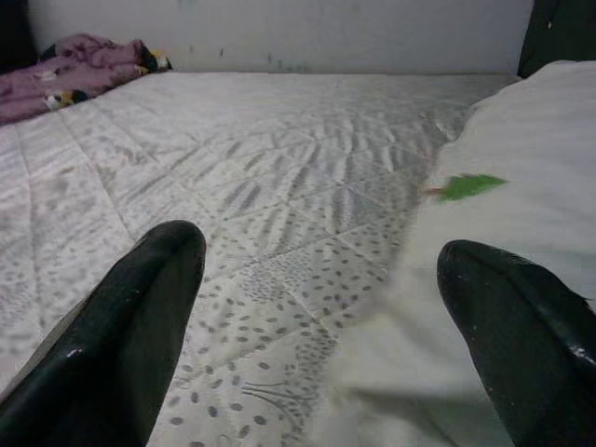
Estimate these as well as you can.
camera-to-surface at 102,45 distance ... 147 cm
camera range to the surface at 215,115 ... 92 cm
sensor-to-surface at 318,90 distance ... 115 cm
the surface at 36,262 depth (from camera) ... 41 cm
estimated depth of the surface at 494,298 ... 8 cm
